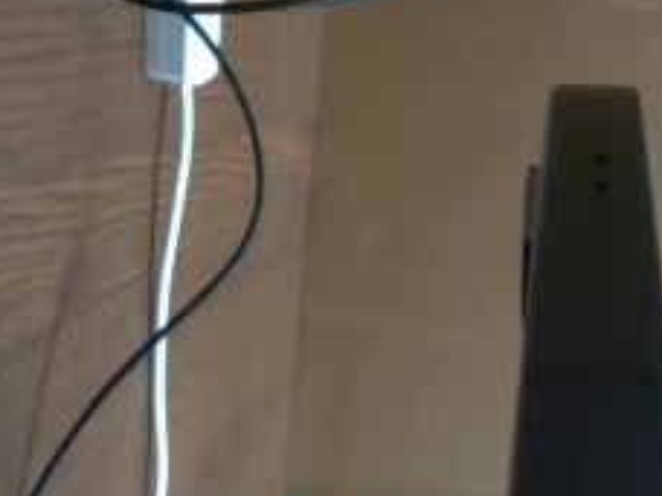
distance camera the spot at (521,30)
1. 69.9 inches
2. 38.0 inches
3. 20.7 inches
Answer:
2
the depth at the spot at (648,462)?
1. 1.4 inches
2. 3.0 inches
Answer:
2
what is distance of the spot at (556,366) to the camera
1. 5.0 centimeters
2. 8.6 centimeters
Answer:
2
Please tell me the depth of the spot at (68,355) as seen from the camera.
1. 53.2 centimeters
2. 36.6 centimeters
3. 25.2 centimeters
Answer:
1
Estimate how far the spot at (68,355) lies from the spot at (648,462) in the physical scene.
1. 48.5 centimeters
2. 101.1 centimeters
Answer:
1
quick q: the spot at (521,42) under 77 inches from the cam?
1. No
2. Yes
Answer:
2
